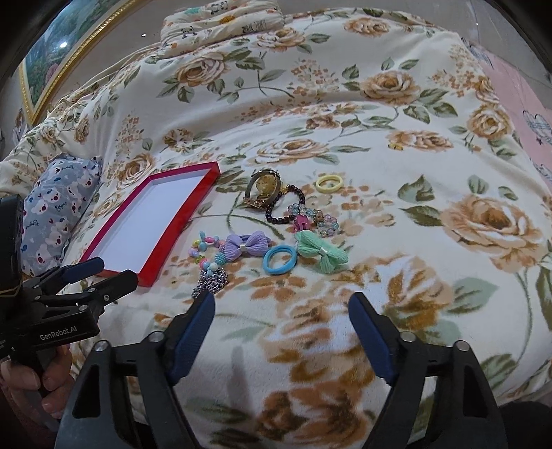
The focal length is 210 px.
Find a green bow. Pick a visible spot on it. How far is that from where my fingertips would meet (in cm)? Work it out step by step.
Where the fingertips would meet: pixel (282, 295), depth ≈ 12.9 cm
Green bow: pixel (311, 245), depth ≈ 17.9 cm
Ahead = object depth − fingertip depth = 17.9 − 12.9 = 5.0 cm
Right of the fingertips ≈ 2.5 cm
Down from the fingertips ≈ -2.9 cm
Total distance = √(ahead² + right² + down²) = √(5.0² + 2.5² + (-2.9)²) = 6.3 cm
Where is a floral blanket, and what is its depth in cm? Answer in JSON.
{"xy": [378, 98], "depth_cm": 47.7}
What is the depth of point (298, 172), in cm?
33.4
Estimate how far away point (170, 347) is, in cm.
6.6
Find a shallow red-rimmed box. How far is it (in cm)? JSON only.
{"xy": [104, 242], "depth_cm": 32.3}
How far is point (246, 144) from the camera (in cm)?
48.1
